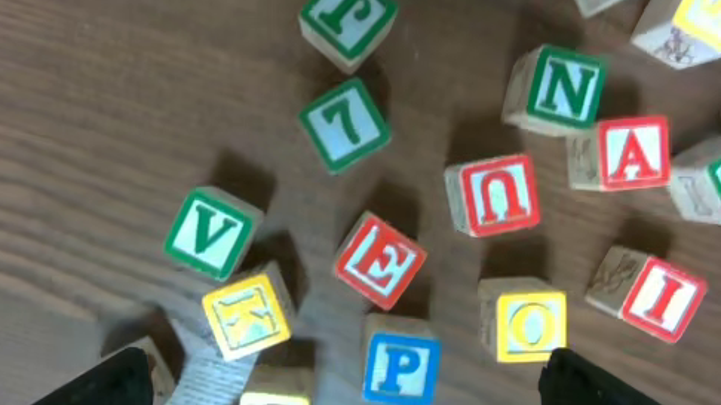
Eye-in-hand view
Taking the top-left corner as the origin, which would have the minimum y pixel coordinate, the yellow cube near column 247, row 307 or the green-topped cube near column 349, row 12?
the green-topped cube
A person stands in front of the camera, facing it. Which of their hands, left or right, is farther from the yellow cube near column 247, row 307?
left
